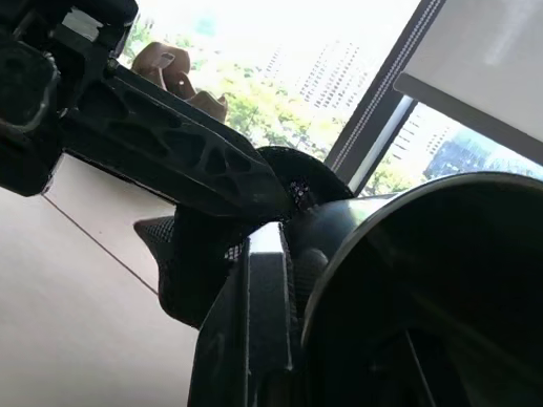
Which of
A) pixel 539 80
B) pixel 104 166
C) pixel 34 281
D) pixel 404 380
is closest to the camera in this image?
pixel 404 380

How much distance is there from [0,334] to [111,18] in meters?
0.169

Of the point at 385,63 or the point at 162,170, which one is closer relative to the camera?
the point at 162,170

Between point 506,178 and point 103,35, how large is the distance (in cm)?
9.0

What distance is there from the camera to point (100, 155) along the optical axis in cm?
9.4

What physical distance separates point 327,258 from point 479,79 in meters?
0.641

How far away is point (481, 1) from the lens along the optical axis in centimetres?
59.9

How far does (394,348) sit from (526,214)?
0.125ft

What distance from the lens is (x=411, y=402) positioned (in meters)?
0.063

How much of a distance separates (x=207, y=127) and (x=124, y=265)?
0.225 m

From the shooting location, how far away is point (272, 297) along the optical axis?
2.53 inches

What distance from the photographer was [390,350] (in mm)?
69

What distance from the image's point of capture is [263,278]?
68 millimetres

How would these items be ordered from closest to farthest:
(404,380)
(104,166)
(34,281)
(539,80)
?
(404,380), (104,166), (34,281), (539,80)

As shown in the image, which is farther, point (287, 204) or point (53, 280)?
point (53, 280)

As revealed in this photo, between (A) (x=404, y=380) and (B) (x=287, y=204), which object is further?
(B) (x=287, y=204)

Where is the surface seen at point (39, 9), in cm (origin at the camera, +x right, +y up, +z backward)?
(-5.1, 4.3, -8.8)

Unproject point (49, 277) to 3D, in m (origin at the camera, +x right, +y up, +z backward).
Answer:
(-0.133, -0.045, -0.242)

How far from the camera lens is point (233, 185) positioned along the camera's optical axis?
108mm

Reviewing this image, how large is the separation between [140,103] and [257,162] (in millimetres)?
34

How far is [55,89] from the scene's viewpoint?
85mm

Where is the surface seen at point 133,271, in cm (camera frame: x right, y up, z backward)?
(-10.0, -5.0, -29.7)

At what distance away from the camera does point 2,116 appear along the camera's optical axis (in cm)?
8.0
